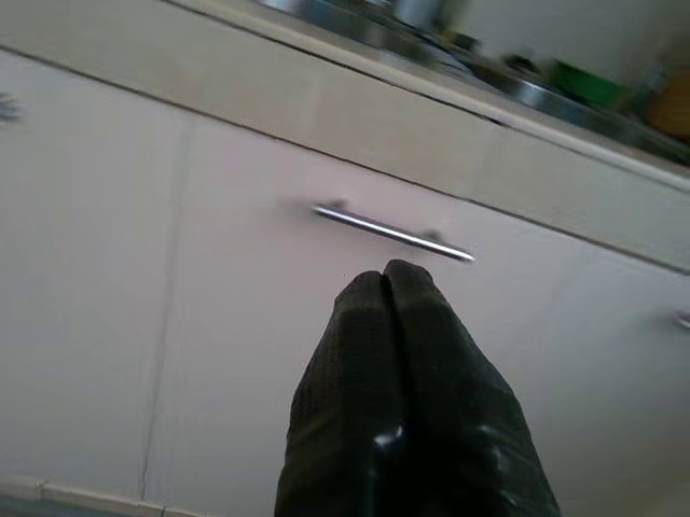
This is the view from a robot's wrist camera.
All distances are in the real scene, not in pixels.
As the crow flies, the spot at pixel column 511, row 415 to the spot at pixel column 237, row 65 is 31.4cm.
From the viewpoint of this photo, the spot at pixel column 153, row 45 is 30.9cm away.
From the viewpoint of this photo, the spot at pixel column 237, row 65 is 31.4cm away.
In this photo, of the spot at pixel column 511, row 415 and the spot at pixel column 632, row 83, the more distant one is the spot at pixel column 632, row 83.
Depth-wise, of the spot at pixel column 321, row 124 and the spot at pixel column 195, row 383, the nearer is the spot at pixel column 321, row 124.
